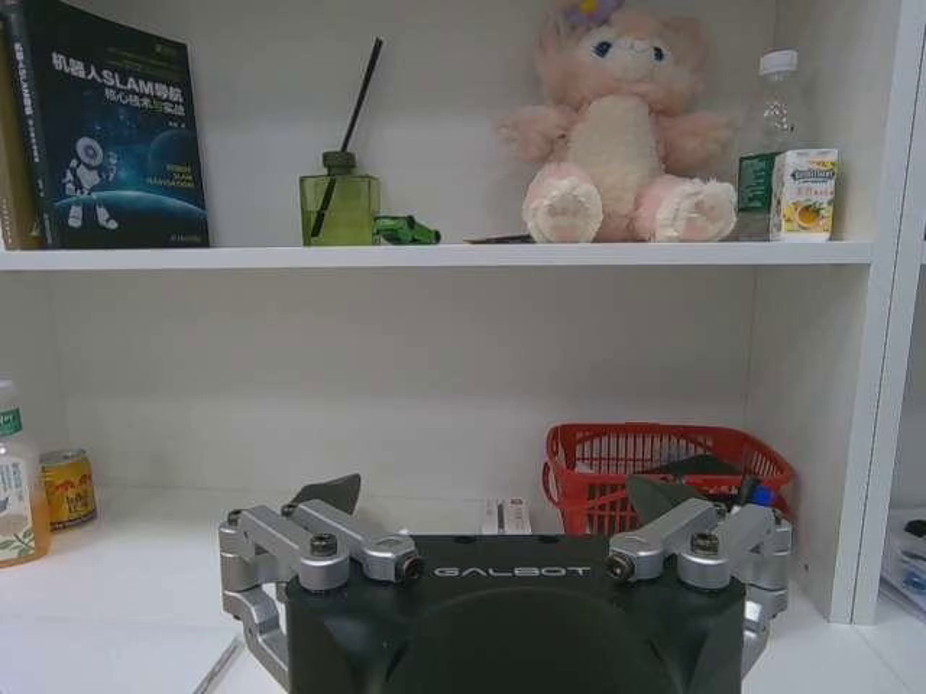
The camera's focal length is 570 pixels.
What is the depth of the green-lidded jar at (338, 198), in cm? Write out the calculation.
Actual size: about 9.7 cm
Endpoints: (301, 198), (379, 198)
Size in the image = 379 - 301 = 78 px
Depth = focal length * actual size / size in the image = 570 * 9.7 / 78 = 70.9 cm
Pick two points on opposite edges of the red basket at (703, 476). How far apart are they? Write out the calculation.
Actual size: about 28.7 cm
Endpoints: (543, 481), (793, 474)
Size in the image = sqrt((793 - 543)^2 + (481 - 474)^2) = 250 px
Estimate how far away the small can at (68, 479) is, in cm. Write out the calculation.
Actual size: about 9.5 cm
Endpoints: (63, 451), (76, 525)
Size in the image = sqrt((76 - 63)^2 + (525 - 451)^2) = 75 px
Depth = focal length * actual size / size in the image = 570 * 9.5 / 75 = 72.2 cm
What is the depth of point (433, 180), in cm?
72.1
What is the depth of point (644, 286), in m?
0.72
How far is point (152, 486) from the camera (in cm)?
84.2
